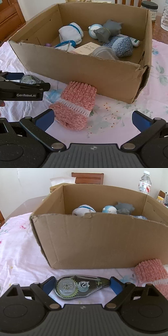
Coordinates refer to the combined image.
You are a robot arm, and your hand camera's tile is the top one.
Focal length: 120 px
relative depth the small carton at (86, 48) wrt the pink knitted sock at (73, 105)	78 millimeters
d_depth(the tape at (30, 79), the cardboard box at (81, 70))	86 millimeters
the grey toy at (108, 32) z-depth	278 millimeters
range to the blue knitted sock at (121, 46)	253 millimeters
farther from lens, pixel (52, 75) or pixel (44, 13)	pixel (44, 13)
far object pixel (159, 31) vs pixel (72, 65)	pixel (159, 31)
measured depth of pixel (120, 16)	281 millimeters
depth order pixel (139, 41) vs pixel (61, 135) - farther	pixel (139, 41)
